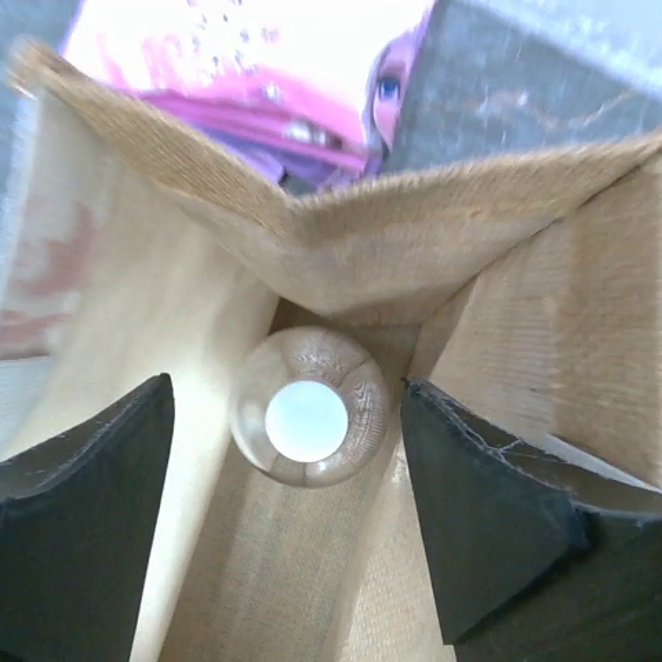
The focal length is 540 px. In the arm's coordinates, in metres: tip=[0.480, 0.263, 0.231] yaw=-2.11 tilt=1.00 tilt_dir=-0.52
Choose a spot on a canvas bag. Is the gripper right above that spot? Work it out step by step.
Canvas bag: at (159, 231)
Spot straight below the gripper: (291, 393)
Offset right in the image ≈ -0.044 m
Offset up in the image ≈ 0.054 m
Image right, in the arm's axes = (cos(yaw), sin(yaw)) = (cos(-2.11), sin(-2.11)) = (-0.513, -0.858)
Image up, in the arm's axes = (-sin(yaw), cos(yaw)) = (0.858, -0.513)
Move = offset right * image right + offset up * image up = -0.044 * (-0.513, -0.858) + 0.054 * (0.858, -0.513) = (0.069, 0.010) m
Target = tip + move = (0.480, 0.263) + (0.069, 0.010) = (0.549, 0.273) m
Length of the move = sqrt(0.069^2 + 0.010^2) = 0.070 m
Lined up (within 0.02 m)? 0.070 >= 0.02, so no
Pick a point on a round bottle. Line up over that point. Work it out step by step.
Round bottle: at (309, 399)
Spot straight below the gripper: (291, 393)
Offset right in the image ≈ 0.006 m
Offset up in the image ≈ -0.002 m
Image right, in the arm's axes = (cos(yaw), sin(yaw)) = (cos(-2.11), sin(-2.11)) = (-0.513, -0.858)
Image up, in the arm's axes = (-sin(yaw), cos(yaw)) = (0.858, -0.513)
Move = offset right * image right + offset up * image up = 0.006 * (-0.513, -0.858) + (-0.002) * (0.858, -0.513) = (-0.005, -0.004) m
Target = tip + move = (0.480, 0.263) + (-0.005, -0.004) = (0.475, 0.259) m
Length of the move = sqrt((-0.005)^2 + (-0.004)^2) = 0.006 m
Lined up before the move (within 0.02 m)? 0.006 < 0.02, so yes
